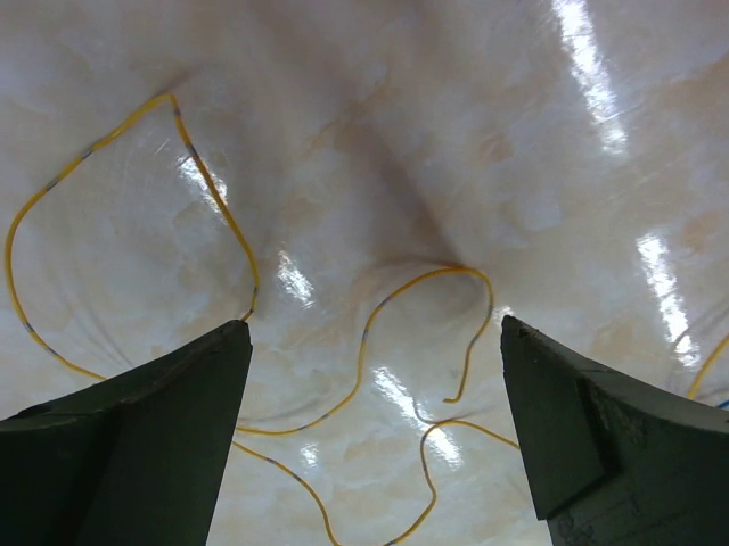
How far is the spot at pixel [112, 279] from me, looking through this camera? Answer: 0.148 m
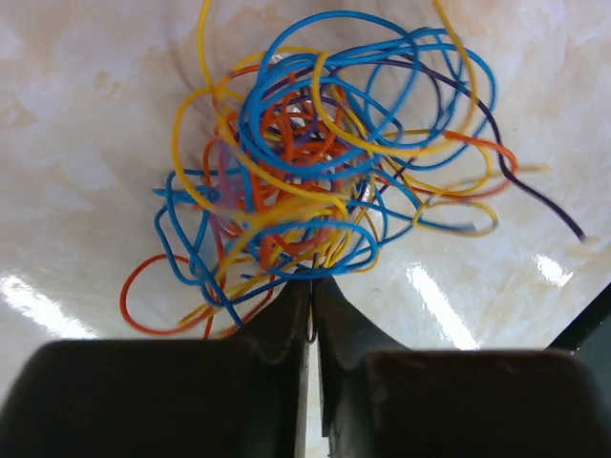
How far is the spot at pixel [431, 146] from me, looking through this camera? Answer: 0.175 m
